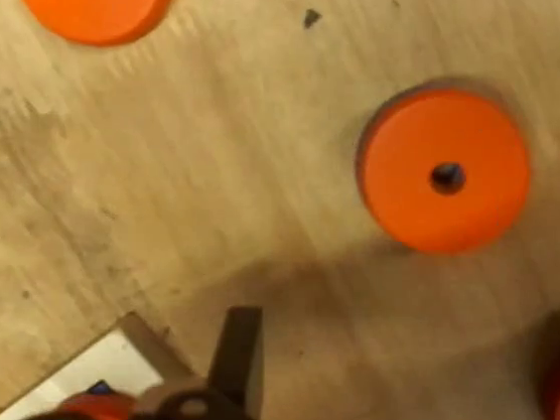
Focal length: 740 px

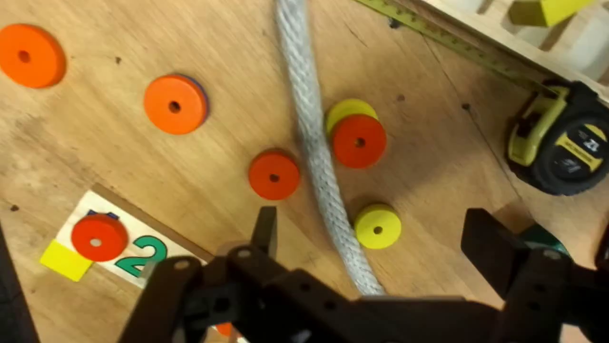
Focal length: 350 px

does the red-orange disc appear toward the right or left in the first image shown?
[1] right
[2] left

1

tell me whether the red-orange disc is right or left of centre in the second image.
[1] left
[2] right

1

